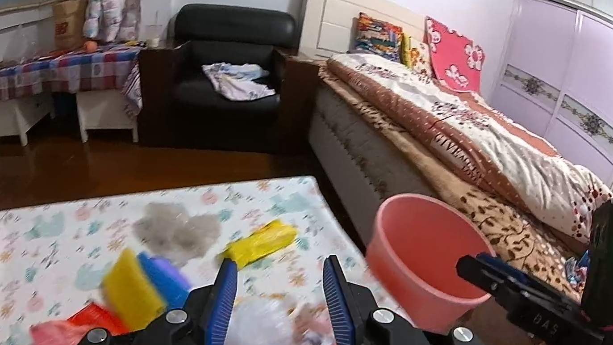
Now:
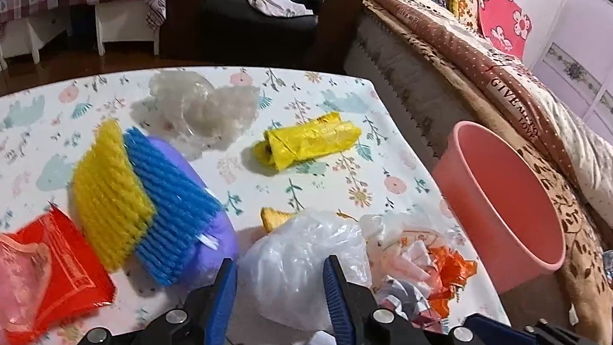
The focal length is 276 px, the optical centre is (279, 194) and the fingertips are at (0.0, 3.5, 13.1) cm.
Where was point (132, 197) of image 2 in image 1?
[151, 298]
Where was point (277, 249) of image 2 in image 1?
[239, 320]
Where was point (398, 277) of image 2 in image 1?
[316, 331]
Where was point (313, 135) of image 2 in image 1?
[260, 242]
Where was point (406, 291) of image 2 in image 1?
[316, 341]
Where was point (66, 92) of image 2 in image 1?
[80, 211]
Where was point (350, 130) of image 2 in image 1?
[286, 233]
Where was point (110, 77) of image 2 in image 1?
[113, 200]
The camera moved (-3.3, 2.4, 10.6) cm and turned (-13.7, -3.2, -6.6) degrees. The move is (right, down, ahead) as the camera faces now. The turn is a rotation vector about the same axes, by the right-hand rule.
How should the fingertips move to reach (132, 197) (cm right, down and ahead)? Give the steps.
Match in image 1: (151, 298)
Lens distortion: too large to triangulate
Depth by eye ≈ 12.2 cm
Right of the camera ≈ -7.3 cm
Down from the camera ≈ 0.1 cm
From the fingertips = (right, down, depth) - fingertips = (-7.3, 0.1, 12.2) - (0.0, 3.5, 13.1) = (-7.3, -3.4, -0.9) cm
Between the fingers? no
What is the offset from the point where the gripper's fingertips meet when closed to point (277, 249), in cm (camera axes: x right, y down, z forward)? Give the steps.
Match in image 1: (239, 320)
Lens distortion: too large to triangulate
Depth by eye ≈ 11.8 cm
Right of the camera = (x - centre x) * depth / focal length = (277 - 279) * 11.8 / 276 = -0.1 cm
Down from the camera = (y - centre y) * depth / focal length = (249 - 194) * 11.8 / 276 = 2.4 cm
From the fingertips = (right, down, depth) - fingertips = (-0.1, 2.4, 11.8) - (0.0, 3.5, 13.1) = (-0.1, -1.1, -1.3) cm
Between the fingers? maybe
